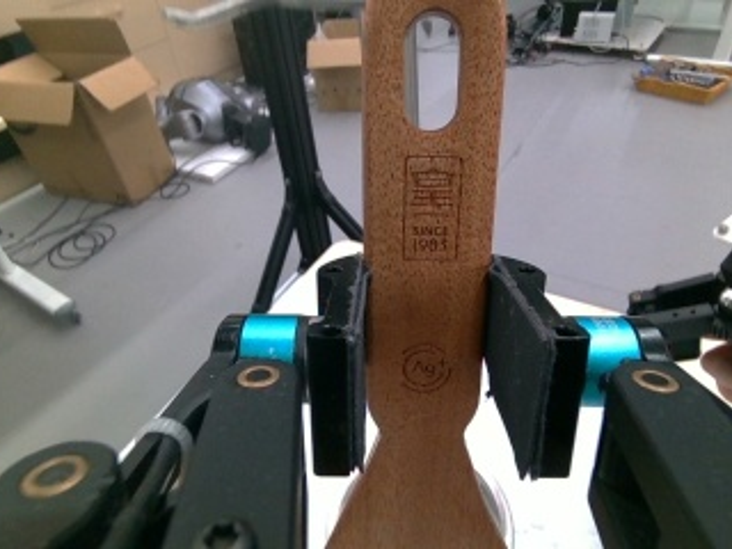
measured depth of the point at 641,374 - 0.07m.
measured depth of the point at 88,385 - 1.37m.
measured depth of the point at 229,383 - 0.07m.
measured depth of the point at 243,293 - 1.60m.
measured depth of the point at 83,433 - 1.25m.
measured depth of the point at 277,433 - 0.06m.
